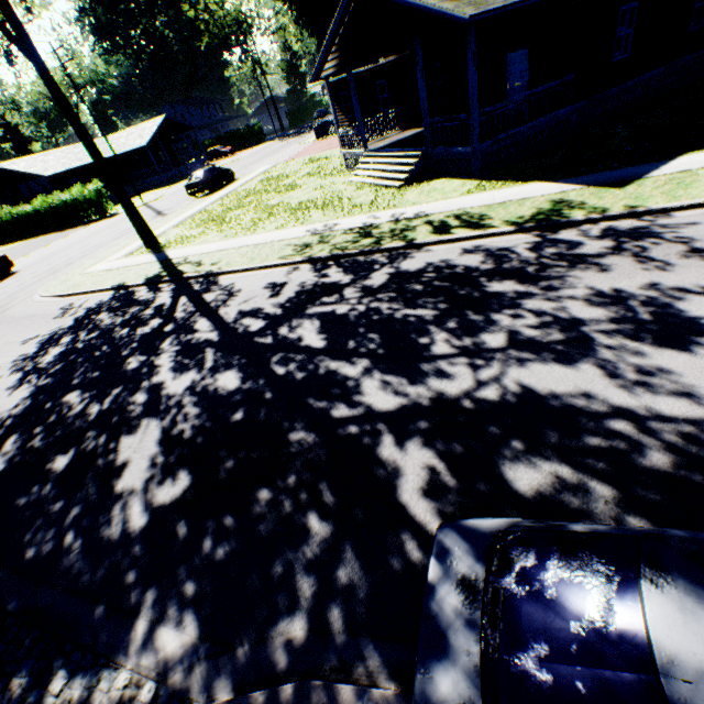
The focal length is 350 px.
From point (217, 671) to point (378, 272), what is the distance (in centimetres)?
780

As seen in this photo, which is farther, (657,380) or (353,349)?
(353,349)

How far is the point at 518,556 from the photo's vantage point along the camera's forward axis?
224cm

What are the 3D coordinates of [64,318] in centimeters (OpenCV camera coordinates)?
(-1025, -120, 1254)

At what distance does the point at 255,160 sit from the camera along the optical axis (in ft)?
129

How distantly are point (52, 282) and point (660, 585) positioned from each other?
22.7 metres

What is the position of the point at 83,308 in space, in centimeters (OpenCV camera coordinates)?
(-986, -159, 1291)

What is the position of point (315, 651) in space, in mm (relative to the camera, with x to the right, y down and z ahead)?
(-329, 2679, 3146)

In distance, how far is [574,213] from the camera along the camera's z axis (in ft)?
27.7

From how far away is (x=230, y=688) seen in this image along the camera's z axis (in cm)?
310

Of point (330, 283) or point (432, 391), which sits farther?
point (330, 283)

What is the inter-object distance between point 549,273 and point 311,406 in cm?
530

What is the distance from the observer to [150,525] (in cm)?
466

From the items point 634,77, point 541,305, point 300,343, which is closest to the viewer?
point 541,305

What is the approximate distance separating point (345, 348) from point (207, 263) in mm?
8754

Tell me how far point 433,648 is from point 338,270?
341 inches

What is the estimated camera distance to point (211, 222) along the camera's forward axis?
18.9m

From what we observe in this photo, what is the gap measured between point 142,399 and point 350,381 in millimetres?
4371

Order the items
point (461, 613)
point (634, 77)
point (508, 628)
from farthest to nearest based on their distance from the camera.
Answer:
point (634, 77), point (461, 613), point (508, 628)

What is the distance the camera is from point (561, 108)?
13.4 meters

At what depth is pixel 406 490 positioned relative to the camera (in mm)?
4148

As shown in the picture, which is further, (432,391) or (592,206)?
(592,206)

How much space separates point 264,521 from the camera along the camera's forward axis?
427 centimetres
